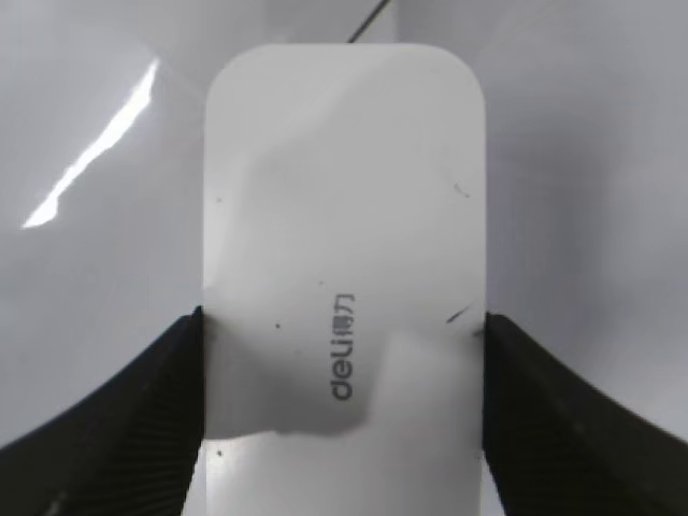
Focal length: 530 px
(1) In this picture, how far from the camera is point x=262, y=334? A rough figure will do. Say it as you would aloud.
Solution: one hundred twelve millimetres
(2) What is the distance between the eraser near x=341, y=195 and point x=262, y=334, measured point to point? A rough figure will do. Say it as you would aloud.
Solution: thirty-four millimetres
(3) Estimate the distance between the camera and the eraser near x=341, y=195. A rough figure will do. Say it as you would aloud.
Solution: one hundred twelve millimetres
